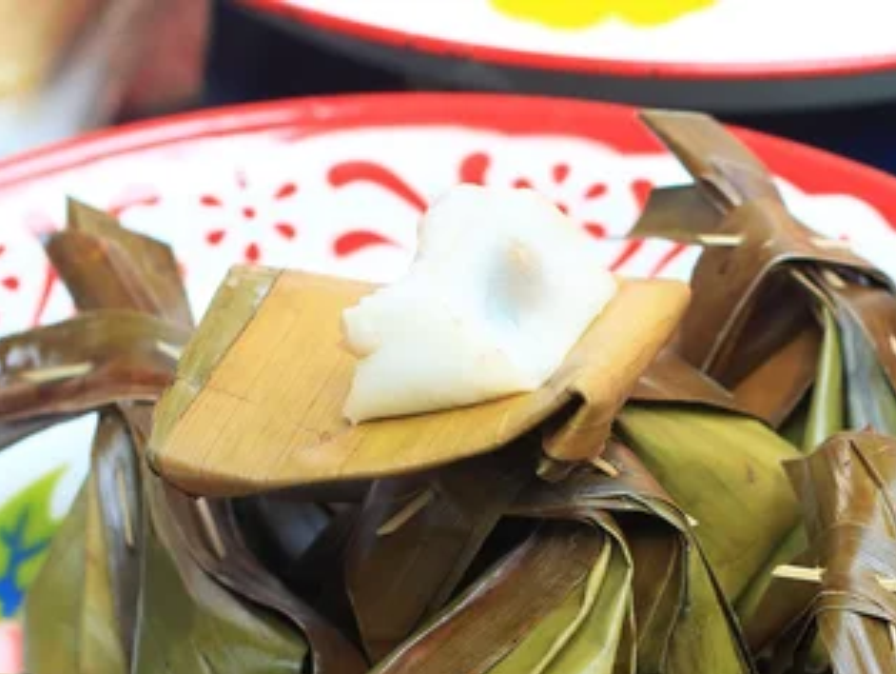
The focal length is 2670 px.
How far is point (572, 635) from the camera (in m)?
0.447
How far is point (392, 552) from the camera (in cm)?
46.3
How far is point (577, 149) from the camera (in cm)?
61.1
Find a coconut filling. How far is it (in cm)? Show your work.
Position in the image: (477, 307)
Opposite edges: (346, 404), (580, 227)
Size in the image = √((580 - 346)² + (404 - 227)²) = 293 px
Real size ≈ 4.8 cm
Distance = focal length × real size / size in the image = 2670 × 4.8 / 293 = 43.7 cm
